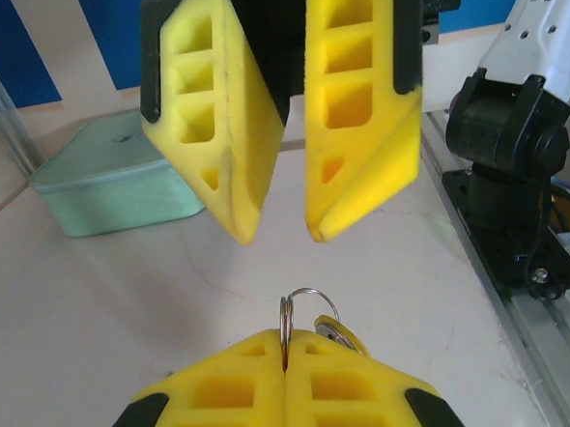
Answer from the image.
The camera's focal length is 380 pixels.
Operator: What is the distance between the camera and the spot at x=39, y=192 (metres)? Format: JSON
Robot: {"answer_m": 0.487}
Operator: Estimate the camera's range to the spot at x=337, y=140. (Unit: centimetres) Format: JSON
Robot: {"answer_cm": 8.3}
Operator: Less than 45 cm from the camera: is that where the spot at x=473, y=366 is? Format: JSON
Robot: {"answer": true}
